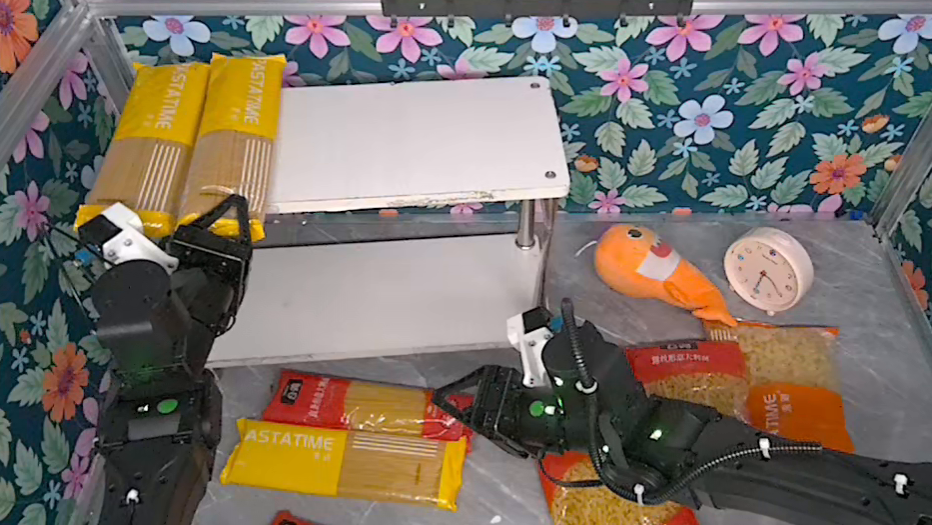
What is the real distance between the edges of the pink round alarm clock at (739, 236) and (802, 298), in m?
0.12
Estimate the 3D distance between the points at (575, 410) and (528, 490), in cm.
33.4
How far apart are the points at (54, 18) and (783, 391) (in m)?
1.05
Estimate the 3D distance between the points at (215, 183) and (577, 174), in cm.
62.3
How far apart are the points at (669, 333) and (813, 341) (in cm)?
19.8
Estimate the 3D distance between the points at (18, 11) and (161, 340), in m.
0.56
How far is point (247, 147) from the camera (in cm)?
78.2
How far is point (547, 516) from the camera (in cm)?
91.1
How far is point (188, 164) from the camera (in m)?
0.78
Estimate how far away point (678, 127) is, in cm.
113.6
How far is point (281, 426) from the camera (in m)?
0.96
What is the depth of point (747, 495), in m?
0.56
